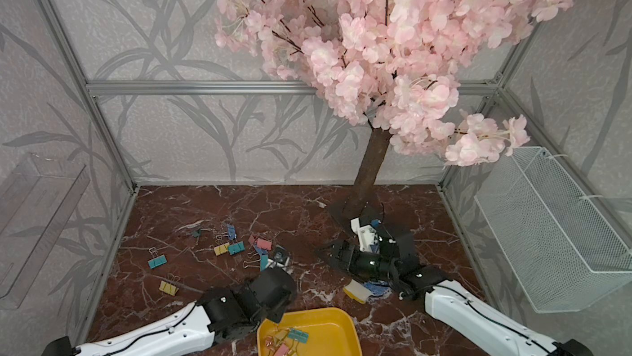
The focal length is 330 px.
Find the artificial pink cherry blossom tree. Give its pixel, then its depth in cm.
(375, 35), 48.1 cm
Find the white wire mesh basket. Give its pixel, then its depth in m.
(576, 262), 0.602 m
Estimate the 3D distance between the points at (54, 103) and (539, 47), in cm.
125.4
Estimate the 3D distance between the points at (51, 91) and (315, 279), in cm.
87.1
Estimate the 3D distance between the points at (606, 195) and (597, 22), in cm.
36.5
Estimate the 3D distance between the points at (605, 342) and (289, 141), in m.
0.928
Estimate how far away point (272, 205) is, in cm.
117.1
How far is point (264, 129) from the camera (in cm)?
109.8
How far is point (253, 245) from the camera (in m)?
1.033
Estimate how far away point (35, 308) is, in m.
0.794
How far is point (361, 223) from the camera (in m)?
0.774
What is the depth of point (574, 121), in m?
0.750
